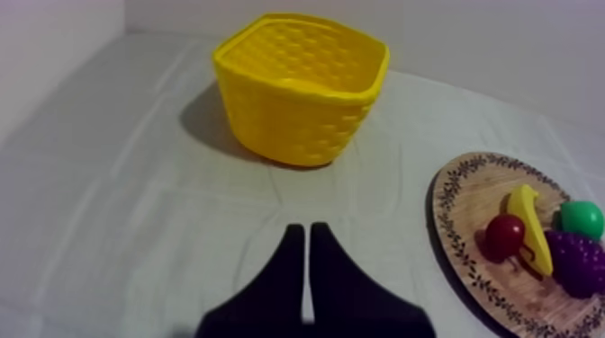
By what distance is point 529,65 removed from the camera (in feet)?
2.030

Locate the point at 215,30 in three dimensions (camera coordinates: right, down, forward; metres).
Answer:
(-0.176, -0.288, 0.650)

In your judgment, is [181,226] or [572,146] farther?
[572,146]

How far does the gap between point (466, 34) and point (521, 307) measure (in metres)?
0.528

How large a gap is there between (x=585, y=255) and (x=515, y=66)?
1.536ft

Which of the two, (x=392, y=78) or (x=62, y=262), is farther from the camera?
(x=392, y=78)

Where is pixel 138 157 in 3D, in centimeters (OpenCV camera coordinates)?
(-20.1, -1.7, 39.4)

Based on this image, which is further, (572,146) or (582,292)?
(572,146)

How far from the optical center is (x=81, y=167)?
0.365 meters

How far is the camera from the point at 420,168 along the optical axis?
46.5 centimetres

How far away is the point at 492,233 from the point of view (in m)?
0.346

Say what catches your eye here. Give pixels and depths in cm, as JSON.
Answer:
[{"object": "board", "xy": [440, 225], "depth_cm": 37.3}, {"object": "basket", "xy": [297, 121], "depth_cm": 36.5}, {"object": "banana", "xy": [531, 239], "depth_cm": 34.8}]

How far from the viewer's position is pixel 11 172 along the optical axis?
33.6cm

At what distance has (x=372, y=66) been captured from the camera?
477 mm

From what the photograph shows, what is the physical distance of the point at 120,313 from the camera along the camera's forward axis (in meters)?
0.252

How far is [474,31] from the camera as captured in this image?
0.597m

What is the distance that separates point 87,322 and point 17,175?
239 millimetres

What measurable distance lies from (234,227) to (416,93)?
454 mm
